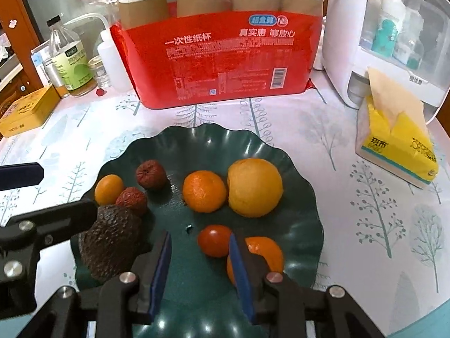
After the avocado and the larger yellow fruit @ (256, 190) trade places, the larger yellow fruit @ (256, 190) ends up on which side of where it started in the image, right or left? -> left
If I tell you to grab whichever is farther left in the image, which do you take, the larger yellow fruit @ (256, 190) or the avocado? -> the avocado
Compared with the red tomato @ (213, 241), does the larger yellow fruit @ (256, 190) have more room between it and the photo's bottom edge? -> yes
